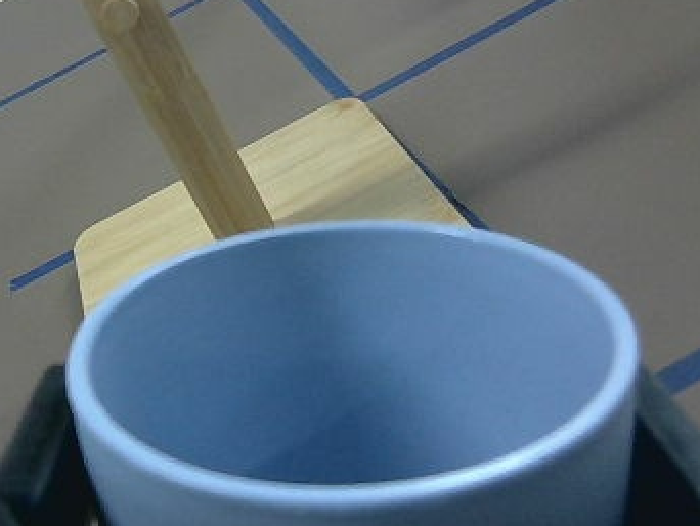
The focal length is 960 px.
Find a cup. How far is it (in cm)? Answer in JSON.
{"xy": [357, 428], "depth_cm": 16.6}
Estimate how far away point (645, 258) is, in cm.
33.5
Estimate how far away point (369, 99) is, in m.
0.494
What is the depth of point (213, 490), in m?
0.102
